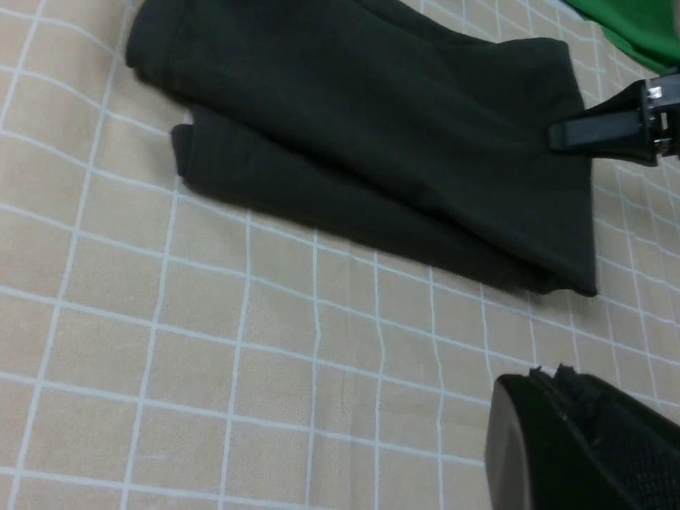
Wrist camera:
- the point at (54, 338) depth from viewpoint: 296 mm
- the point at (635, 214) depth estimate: 657 mm
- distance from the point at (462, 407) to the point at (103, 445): 236 mm
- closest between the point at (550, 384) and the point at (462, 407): The point at (550, 384)
